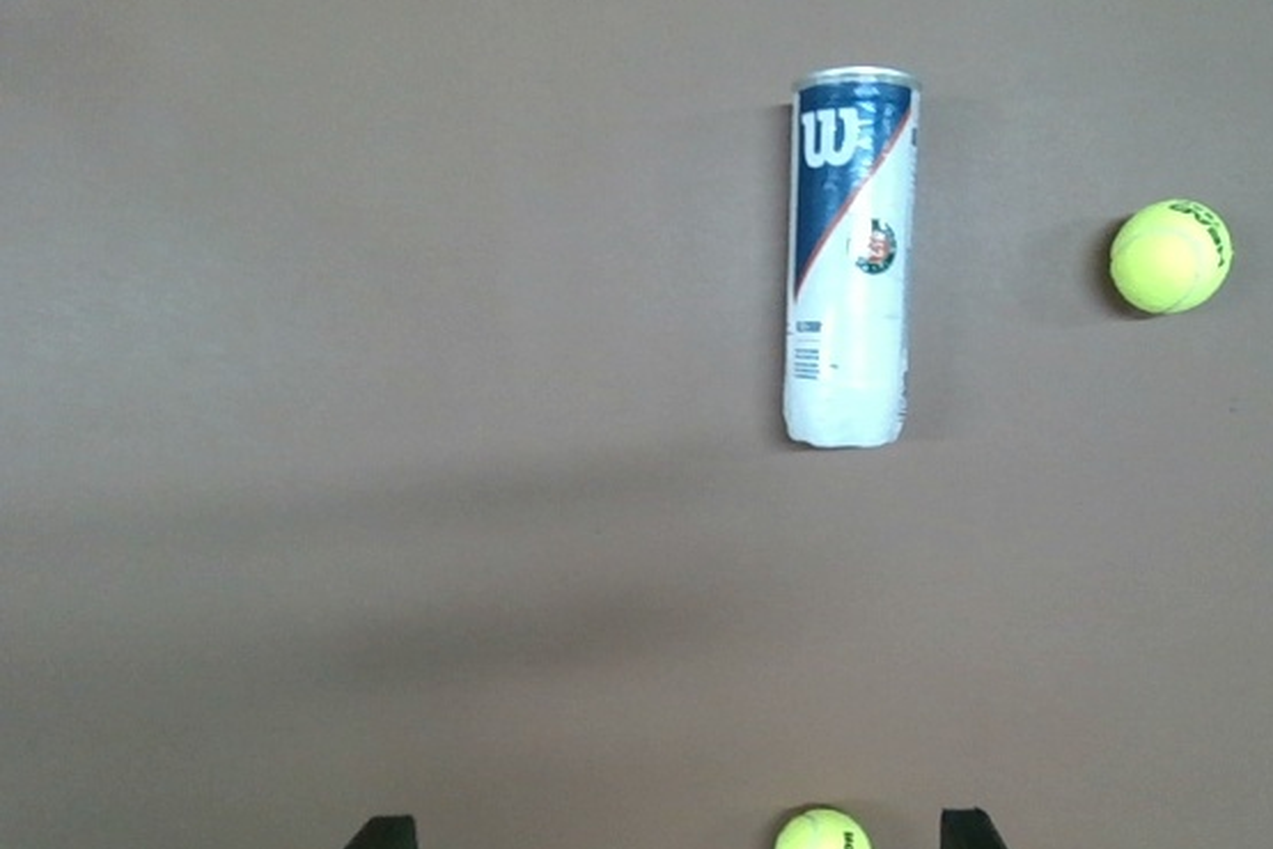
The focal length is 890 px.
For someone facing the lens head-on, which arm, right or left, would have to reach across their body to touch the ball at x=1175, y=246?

right

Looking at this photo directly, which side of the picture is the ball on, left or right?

right

